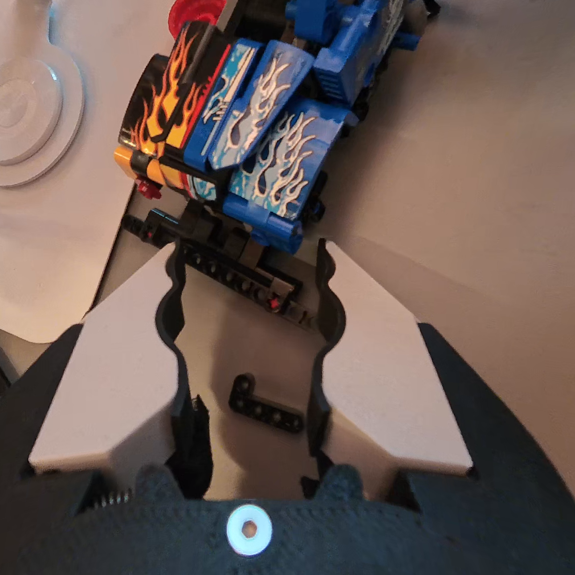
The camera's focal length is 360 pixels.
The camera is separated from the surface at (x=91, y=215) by 0.173 metres.
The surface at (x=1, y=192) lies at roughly 0.184 metres from the camera.
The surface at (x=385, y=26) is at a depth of 0.106 metres.
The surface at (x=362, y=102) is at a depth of 0.134 metres.
